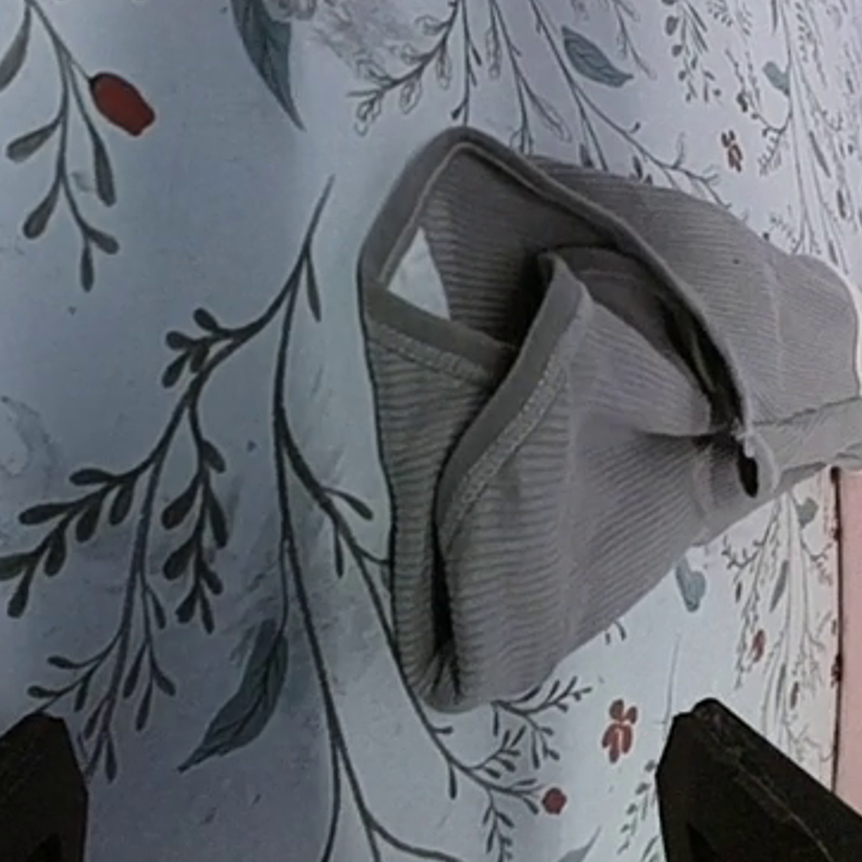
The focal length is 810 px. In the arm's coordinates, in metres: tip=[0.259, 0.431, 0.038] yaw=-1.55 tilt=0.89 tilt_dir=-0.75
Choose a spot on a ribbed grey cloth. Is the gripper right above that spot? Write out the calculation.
Ribbed grey cloth: pixel (634, 372)
Going straight down, the gripper lands at: (245, 708)
Gap right in the image ≈ 0.067 m
Gap up in the image ≈ 0.054 m
Image right, in the arm's axes = (cos(yaw), sin(yaw)) = (cos(-1.55), sin(-1.55)) = (0.021, -1.000)
Image up, in the arm's axes = (-sin(yaw), cos(yaw)) = (1.000, 0.021)
Move = gap right · image right + gap up · image up = 0.067 · (0.021, -1.000) + 0.054 · (1.000, 0.021) = (0.055, -0.066) m
Target = tip + move = (0.259, 0.431) + (0.055, -0.066) = (0.314, 0.365) m
Length of the move = √(0.055² + (-0.066)²) = 0.086 m
Lined up (within 0.02 m)? 0.086 ≥ 0.02, so no
